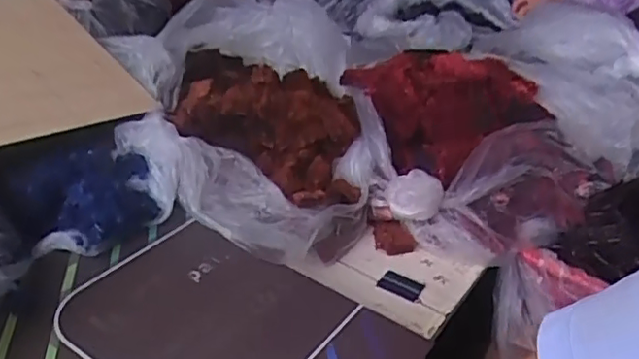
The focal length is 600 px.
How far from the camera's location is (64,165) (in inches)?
29.31

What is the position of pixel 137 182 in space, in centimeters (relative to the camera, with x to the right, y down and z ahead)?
(-23.1, 0.4, 76.1)

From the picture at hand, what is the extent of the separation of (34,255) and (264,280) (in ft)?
0.885

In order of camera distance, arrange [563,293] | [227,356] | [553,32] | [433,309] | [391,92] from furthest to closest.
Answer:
1. [553,32]
2. [391,92]
3. [563,293]
4. [433,309]
5. [227,356]

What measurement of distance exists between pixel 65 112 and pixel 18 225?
0.673 feet

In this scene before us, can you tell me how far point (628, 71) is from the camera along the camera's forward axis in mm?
1156

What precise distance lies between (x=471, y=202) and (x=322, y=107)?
255 millimetres

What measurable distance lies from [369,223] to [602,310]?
0.529m

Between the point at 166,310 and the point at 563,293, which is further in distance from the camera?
the point at 563,293

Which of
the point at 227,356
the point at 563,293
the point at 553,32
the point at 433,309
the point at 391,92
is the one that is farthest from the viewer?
the point at 553,32

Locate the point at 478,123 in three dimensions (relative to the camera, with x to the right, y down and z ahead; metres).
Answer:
(0.250, -0.088, 0.943)

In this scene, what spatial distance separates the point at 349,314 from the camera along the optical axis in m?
0.660

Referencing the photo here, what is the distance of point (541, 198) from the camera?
901 millimetres

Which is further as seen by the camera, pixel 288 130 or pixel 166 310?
pixel 288 130

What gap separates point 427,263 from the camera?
0.816 meters

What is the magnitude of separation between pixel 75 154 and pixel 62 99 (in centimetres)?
10.4

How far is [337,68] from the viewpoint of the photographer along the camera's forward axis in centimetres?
130.4

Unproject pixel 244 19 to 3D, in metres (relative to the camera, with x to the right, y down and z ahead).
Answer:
(-0.143, -0.303, 1.136)

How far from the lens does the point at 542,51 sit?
1115mm

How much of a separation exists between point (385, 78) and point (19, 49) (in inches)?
20.80

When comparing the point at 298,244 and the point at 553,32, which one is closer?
the point at 298,244

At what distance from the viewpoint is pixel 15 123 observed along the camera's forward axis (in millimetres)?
768

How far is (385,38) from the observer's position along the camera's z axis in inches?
44.28
